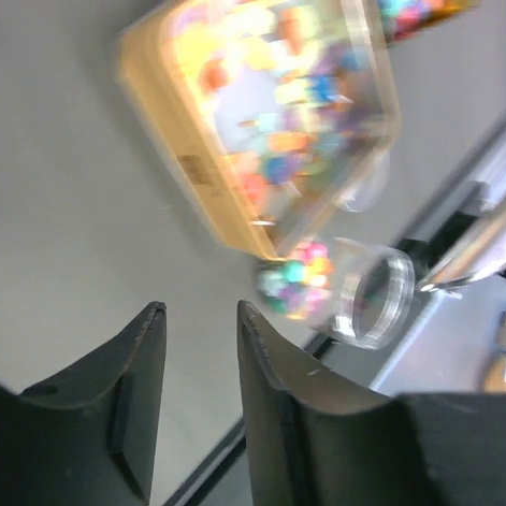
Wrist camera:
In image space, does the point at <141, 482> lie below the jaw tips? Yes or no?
yes
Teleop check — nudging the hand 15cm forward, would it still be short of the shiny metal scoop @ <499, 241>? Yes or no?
no
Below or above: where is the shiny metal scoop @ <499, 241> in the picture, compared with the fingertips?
above
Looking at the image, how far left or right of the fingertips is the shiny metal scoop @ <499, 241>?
right: 193mm
